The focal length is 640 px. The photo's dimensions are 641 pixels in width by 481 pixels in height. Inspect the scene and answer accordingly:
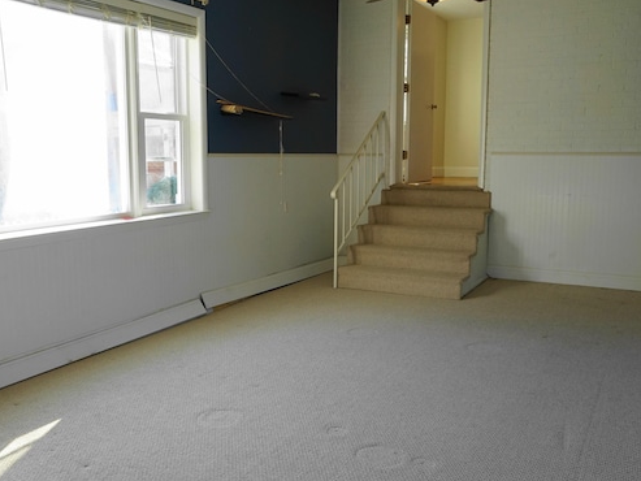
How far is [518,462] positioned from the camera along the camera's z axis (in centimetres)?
266

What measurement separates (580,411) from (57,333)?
9.60 feet

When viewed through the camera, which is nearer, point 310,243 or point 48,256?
point 48,256

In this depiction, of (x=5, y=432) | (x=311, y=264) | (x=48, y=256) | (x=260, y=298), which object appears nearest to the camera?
(x=5, y=432)

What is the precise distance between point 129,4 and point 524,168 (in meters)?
3.88

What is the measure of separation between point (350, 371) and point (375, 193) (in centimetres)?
340

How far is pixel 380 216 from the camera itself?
652cm

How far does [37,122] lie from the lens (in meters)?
3.78

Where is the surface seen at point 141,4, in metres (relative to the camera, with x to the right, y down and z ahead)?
(-1.20, -1.58, 4.26)

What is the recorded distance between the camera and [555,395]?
11.1 feet

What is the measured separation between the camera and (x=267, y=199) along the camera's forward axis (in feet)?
19.2

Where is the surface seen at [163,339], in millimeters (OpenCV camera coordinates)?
(-1065, 672, 4328)

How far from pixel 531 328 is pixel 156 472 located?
9.84 ft

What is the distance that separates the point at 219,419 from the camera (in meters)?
3.03

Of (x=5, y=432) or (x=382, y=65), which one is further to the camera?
(x=382, y=65)

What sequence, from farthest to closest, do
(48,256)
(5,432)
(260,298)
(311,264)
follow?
(311,264) → (260,298) → (48,256) → (5,432)

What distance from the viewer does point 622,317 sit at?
4.92 metres

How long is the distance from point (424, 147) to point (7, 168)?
5.17 m

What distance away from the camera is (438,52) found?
28.7ft

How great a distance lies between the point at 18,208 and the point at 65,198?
348 mm

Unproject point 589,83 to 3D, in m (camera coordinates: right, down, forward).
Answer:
(2.41, -1.41, 5.84)

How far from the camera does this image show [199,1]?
4.79 m
